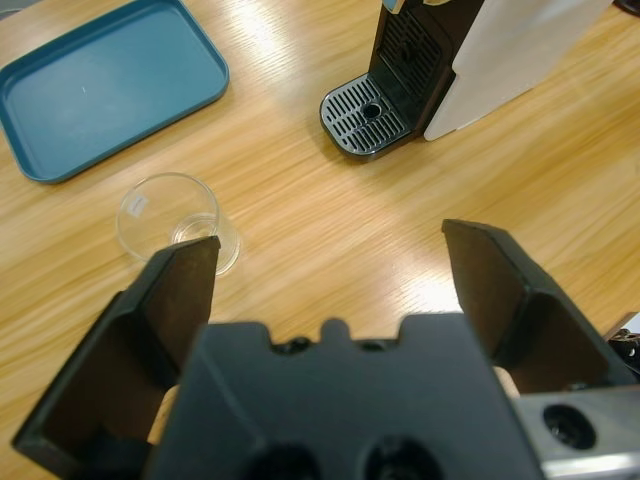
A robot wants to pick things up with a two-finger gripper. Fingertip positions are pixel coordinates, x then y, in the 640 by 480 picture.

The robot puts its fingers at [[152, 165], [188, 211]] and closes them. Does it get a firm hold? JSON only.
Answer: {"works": true}

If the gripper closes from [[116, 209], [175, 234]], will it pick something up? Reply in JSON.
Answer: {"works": true}

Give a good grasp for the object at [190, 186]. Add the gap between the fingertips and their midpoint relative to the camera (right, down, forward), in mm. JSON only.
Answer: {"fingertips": [[159, 165], [180, 216]], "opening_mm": 51, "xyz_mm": [-132, -58, 250]}

